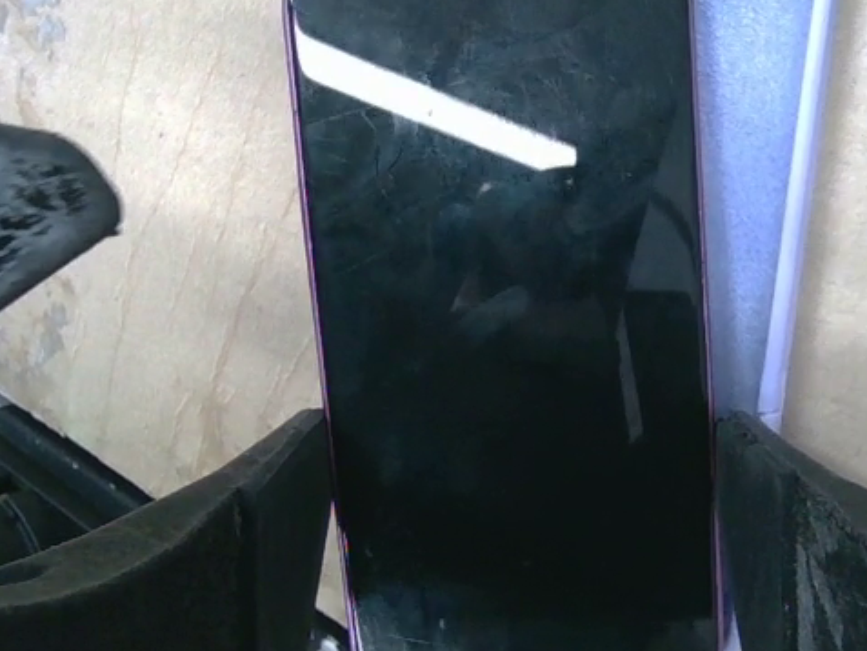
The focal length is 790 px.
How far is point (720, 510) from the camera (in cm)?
14.5
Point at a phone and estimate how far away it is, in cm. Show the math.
Pixel: (504, 319)
Edge pixels: (320, 337), (704, 310)
Size in pixels = sqrt((704 - 320)^2 + (337 - 310)^2) = 385 px
Actual size ≈ 6.9 cm
Distance from the camera = focal length * actual size / size in pixels = 790 * 6.9 / 385 = 14.2 cm
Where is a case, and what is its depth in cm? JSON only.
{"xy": [773, 119], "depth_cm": 14.2}
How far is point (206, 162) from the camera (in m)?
0.216
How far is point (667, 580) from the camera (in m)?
0.148
